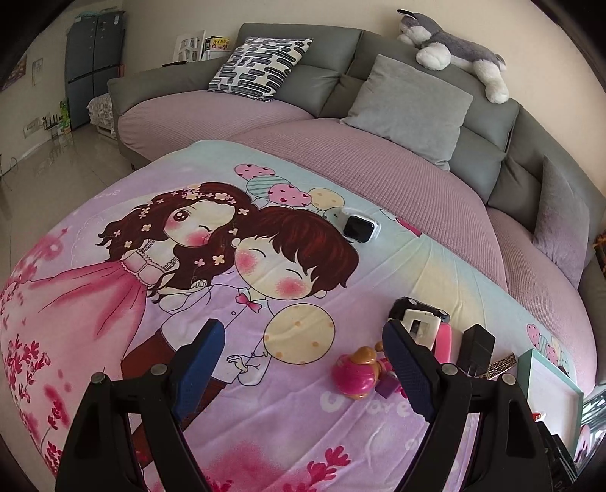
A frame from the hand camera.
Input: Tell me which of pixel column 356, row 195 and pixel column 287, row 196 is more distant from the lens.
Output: pixel column 356, row 195
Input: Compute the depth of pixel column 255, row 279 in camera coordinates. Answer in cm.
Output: 23.4 cm
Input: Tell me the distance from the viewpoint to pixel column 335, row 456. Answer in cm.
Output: 13.7 cm
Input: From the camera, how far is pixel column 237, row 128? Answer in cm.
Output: 56.9 cm
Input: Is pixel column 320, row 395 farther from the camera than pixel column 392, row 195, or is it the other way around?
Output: pixel column 392, row 195
